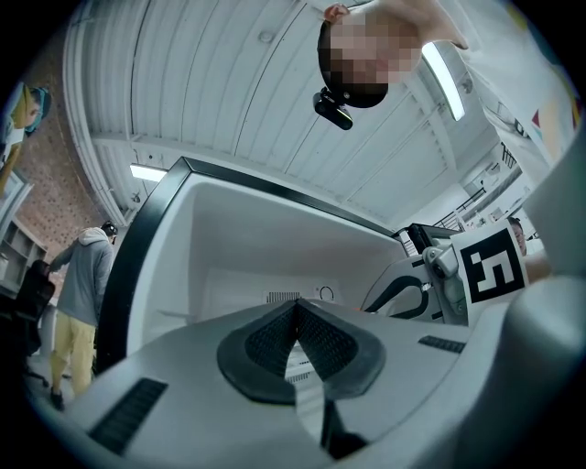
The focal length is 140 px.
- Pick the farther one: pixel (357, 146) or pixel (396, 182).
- Pixel (396, 182).
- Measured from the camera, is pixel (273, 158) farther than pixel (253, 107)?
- Yes.
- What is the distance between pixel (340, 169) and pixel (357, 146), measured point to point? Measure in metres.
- ~0.40 m.
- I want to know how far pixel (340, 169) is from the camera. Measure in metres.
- ~1.82 m.
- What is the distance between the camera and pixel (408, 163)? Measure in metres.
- ~1.67 m.
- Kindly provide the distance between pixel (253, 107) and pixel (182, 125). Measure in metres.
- ~0.83 m.
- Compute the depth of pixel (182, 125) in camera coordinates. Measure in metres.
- ~1.06 m.
